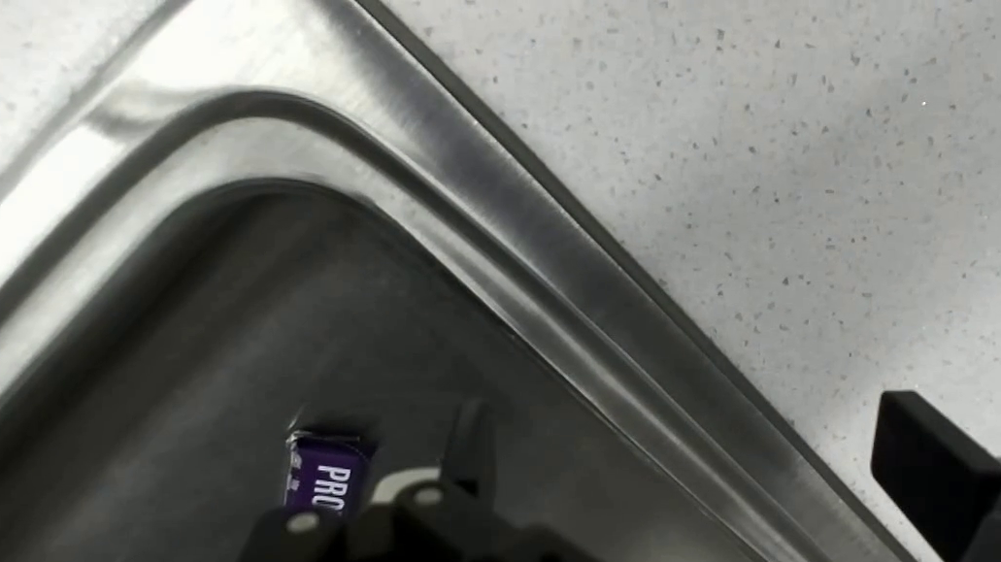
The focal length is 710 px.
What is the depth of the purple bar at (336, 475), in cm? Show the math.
Physical size ≈ 4.1 cm
Endpoints: (291, 468), (365, 480)
Apparent size = √((365 - 291)² + (480 - 468)²) = 75 px
Distance from the camera = focal length · physical size / apparent size = 710 · 4.1 / 75 = 38.8 cm
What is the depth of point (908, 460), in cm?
14.3
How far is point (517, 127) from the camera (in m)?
0.240
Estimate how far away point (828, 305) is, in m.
0.287
